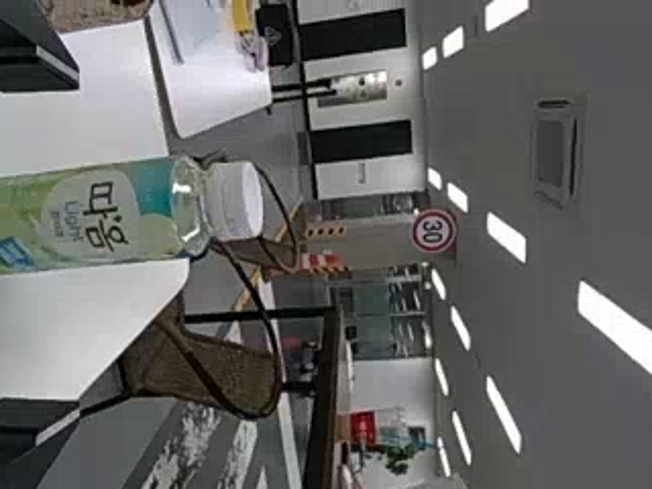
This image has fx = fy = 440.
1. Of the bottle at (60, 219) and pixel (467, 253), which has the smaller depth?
the bottle at (60, 219)
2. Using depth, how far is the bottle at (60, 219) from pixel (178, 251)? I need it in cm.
6.0 centimetres
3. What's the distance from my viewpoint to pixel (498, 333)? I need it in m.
5.919 metres
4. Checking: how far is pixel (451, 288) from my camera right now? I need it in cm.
828.0 centimetres
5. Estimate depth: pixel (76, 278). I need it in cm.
36.0 centimetres
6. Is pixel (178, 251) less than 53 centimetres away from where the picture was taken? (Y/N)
Y
